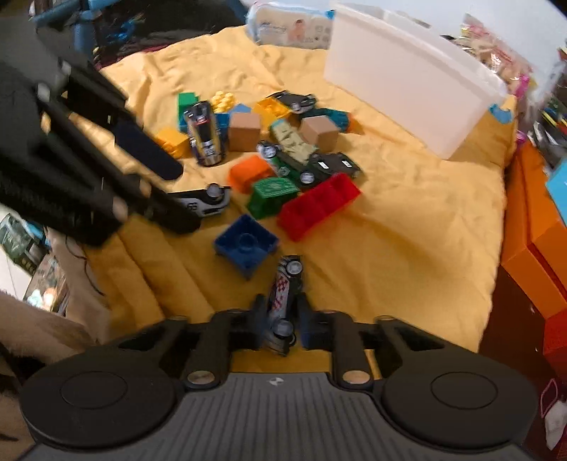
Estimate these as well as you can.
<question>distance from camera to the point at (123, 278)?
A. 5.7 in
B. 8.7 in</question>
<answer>A</answer>
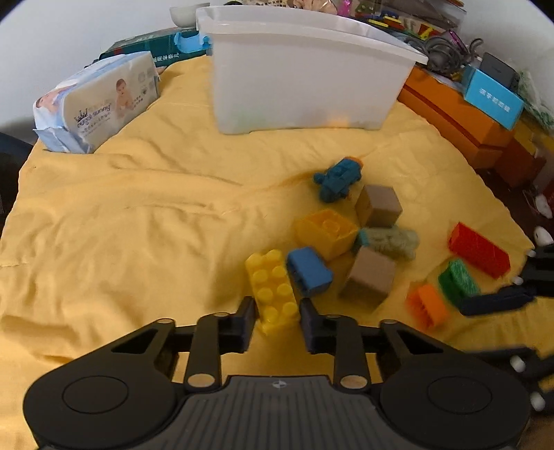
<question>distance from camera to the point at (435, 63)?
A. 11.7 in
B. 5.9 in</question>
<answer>A</answer>
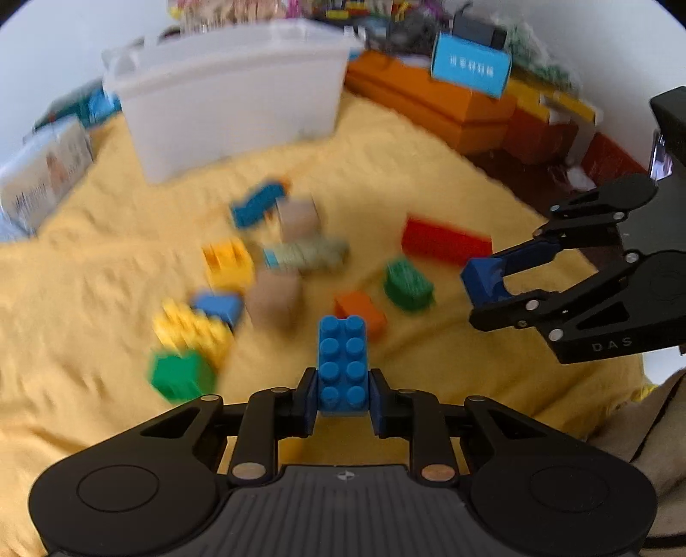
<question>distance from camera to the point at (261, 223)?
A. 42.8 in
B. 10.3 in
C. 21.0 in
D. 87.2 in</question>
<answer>B</answer>
